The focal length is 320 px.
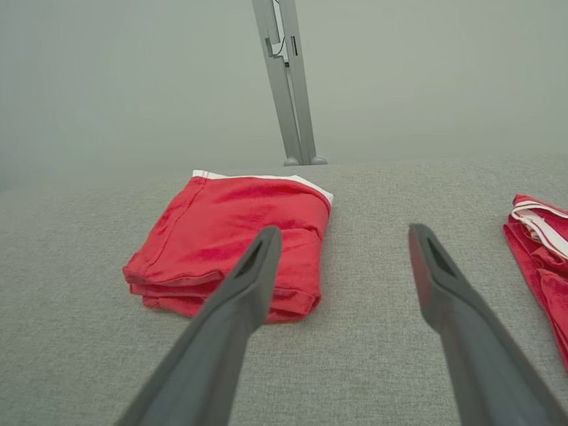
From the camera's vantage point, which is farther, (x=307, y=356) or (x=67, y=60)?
(x=67, y=60)

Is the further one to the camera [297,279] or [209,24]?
[209,24]

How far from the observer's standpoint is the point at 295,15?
23.81 inches

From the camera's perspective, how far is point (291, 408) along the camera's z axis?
20.2 centimetres

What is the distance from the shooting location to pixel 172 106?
782 millimetres

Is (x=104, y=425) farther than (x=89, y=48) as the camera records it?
No

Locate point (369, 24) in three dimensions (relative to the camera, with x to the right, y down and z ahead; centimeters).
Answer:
(16.0, -35.9, 58.1)

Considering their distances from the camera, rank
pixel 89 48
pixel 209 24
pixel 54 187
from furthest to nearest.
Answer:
pixel 89 48, pixel 209 24, pixel 54 187

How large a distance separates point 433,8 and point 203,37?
17.84 inches

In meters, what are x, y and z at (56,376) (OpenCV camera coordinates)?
(-0.168, 0.122, 0.258)

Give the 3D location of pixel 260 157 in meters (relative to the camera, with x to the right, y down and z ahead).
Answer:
(-0.058, -0.139, 0.811)

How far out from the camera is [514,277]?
9.31 inches

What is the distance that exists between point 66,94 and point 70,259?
0.64 meters

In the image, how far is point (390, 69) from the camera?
2.025 feet

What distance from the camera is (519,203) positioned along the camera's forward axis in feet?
0.86

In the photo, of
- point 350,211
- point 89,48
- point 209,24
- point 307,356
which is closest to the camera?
point 307,356

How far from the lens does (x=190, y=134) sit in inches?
32.15

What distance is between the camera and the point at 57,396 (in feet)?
0.80

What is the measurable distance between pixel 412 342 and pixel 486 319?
6.73 inches

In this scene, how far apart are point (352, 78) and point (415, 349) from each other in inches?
22.69

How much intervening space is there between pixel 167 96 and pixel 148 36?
126 mm

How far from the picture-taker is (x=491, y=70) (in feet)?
1.87

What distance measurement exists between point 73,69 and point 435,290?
94.4 centimetres
